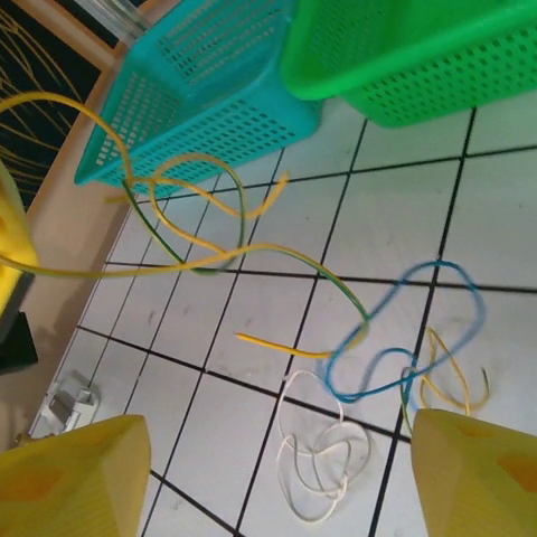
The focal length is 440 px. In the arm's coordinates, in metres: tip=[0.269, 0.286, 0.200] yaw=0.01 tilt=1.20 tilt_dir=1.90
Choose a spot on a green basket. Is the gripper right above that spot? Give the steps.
Green basket: at (408, 60)
Spot straight below the gripper: (530, 517)
Error right in the image ≈ 0.036 m (measured parallel to the ground, though from here the point appears left of the landing spot)
Error up in the image ≈ 0.227 m
Image right, in the arm's axes = (cos(yaw), sin(yaw)) = (cos(0.01), sin(0.01)) = (1.000, 0.010)
Image up, in the arm's axes = (-sin(yaw), cos(yaw)) = (-0.010, 1.000)
Move = error right · image right + error up · image up = 0.036 · (1.000, 0.010) + 0.227 · (-0.010, 1.000) = (0.034, 0.227) m
New position = tip + move = (0.269, 0.286) + (0.034, 0.227) = (0.303, 0.513) m
Length of the move = √(0.034² + 0.227²) = 0.230 m
Lined up (within 0.02 m)? 0.230 ≥ 0.02, so no
